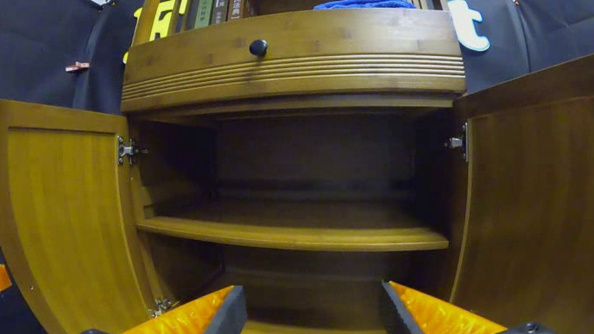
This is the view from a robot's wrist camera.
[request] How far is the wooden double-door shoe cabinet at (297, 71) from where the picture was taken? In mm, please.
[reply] Around 338 millimetres.
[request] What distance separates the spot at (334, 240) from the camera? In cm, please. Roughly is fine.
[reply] It's about 37 centimetres away.
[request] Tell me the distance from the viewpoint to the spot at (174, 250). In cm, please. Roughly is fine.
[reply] Depth: 53 centimetres.
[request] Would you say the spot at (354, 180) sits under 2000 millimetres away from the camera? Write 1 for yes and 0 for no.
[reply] 1
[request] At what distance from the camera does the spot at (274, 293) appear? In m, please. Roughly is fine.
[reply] I'd say 0.65 metres.
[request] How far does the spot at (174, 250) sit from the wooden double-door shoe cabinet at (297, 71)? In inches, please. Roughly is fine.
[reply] 19 inches
